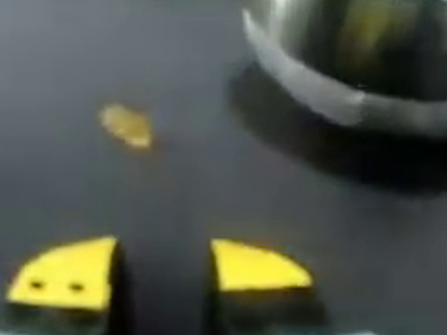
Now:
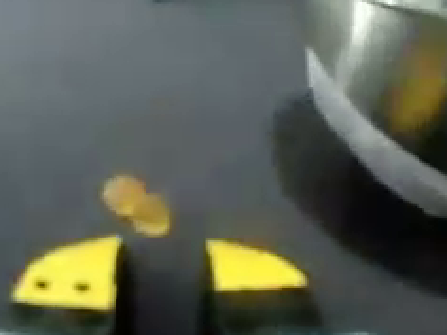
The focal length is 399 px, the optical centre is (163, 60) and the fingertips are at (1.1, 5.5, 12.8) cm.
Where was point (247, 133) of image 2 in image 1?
[210, 103]
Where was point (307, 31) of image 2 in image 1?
out of view
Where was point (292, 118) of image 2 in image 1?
[246, 83]
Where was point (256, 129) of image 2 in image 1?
[217, 97]
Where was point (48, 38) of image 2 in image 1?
[35, 28]
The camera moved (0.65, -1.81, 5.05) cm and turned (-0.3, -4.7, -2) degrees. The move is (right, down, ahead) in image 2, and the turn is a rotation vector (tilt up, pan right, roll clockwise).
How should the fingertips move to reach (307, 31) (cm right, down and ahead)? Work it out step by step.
Same point in image 1: out of view, so can't triangulate
Estimated depth: about 13.7 cm
Right of the camera: about 5.2 cm
Down from the camera: about -1.1 cm
Offset = (right, down, depth) - fingertips = (5.2, -1.1, 13.7) - (1.1, 5.5, 12.8) = (4.1, -6.6, 0.9) cm
Is that point where the fingertips would close? no
